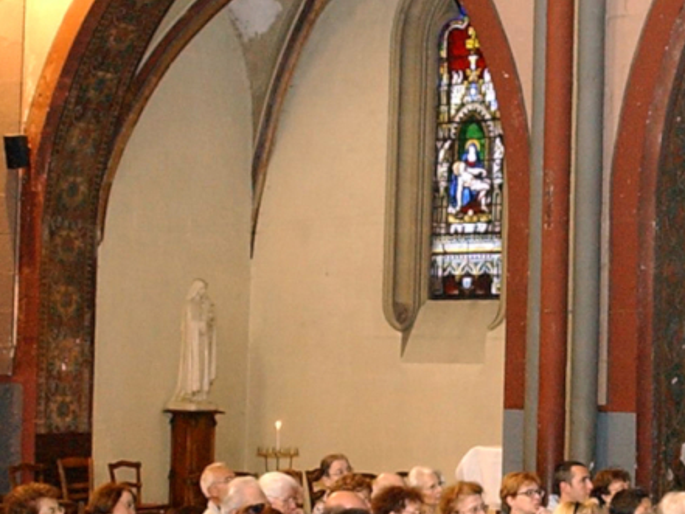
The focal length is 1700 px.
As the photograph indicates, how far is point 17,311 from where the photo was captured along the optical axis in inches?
545

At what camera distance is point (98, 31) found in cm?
1370

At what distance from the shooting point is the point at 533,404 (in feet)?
33.3

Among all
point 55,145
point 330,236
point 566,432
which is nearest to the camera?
point 566,432

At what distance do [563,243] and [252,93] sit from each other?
7379 millimetres

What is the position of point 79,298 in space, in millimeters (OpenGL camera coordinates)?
(-2118, -344, -14084)

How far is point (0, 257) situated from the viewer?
1385 centimetres

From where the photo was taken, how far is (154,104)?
16.2 metres

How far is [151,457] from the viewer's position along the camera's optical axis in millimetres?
15979

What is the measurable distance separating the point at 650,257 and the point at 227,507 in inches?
131

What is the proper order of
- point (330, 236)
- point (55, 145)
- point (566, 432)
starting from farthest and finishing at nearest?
point (330, 236) > point (55, 145) > point (566, 432)

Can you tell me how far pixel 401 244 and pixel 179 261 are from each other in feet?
6.97

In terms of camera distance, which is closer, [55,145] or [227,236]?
[55,145]

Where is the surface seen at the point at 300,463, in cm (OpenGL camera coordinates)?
(-40, -201, -1664)

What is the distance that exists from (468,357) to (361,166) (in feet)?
7.33

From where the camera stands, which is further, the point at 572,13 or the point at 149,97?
the point at 149,97

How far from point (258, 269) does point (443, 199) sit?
6.91ft

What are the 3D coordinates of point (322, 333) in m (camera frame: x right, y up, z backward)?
(-0.19, -0.74, -16.55)

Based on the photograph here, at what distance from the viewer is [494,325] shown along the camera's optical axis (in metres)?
15.2

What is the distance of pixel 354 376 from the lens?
53.4ft

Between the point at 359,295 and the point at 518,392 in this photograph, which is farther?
the point at 359,295

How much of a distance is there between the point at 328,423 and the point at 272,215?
2193mm

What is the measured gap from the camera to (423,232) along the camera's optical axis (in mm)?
16187
